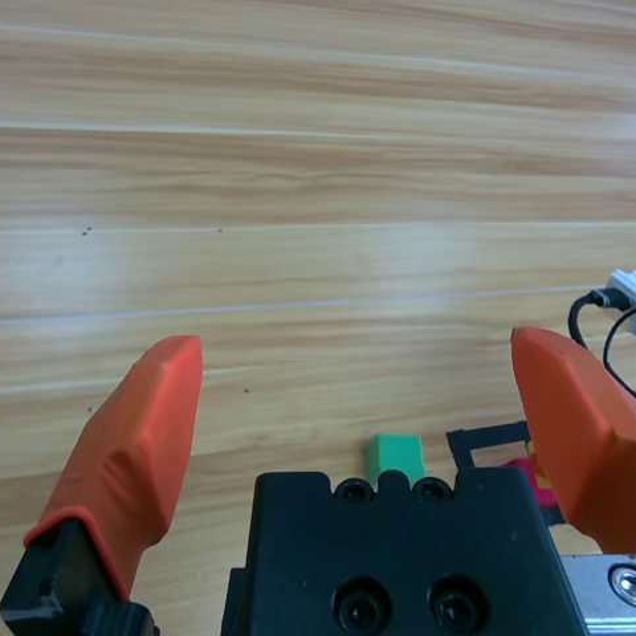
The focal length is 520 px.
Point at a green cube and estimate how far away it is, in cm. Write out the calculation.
Pixel: (390, 451)
Edges: (365, 460), (422, 458)
Span in pixels = sqrt((422 - 365)^2 + (460 - 458)^2) = 57 px
Actual span ≈ 5.1 cm
Distance = focal length * actual span / span in pixels = 520 * 5.1 / 57 = 46.5 cm
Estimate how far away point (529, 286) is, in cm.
62.5
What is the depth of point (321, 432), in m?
0.485
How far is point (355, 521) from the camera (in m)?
0.073
